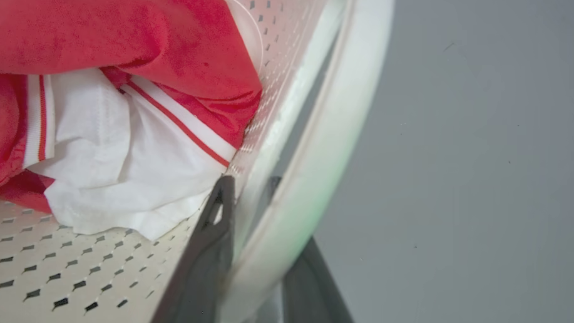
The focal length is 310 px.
pixel (469, 33) depth estimate (cm): 47.8
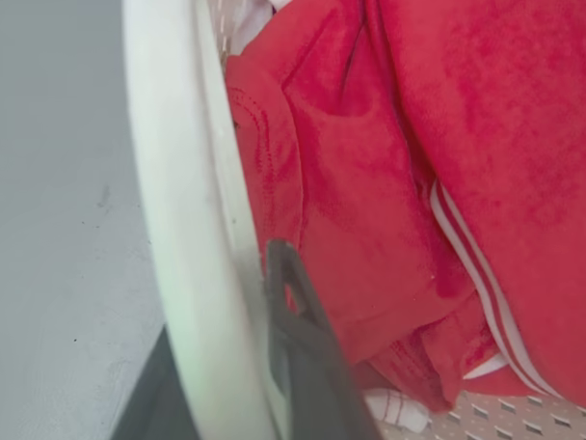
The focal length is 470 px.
pixel (70, 179) depth estimate (cm): 41.6
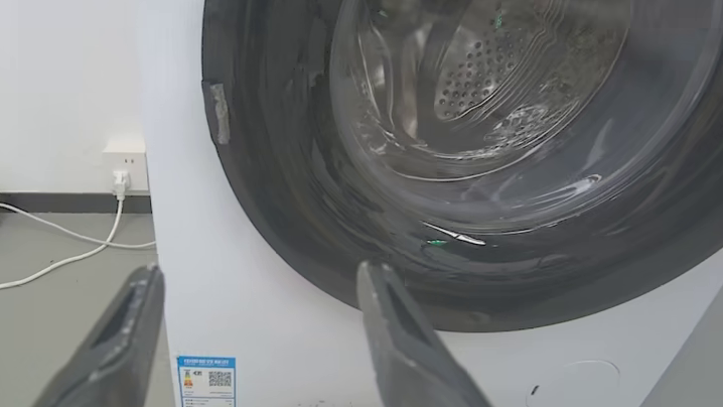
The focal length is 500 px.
pixel (71, 98) depth estimate (cm): 95.6
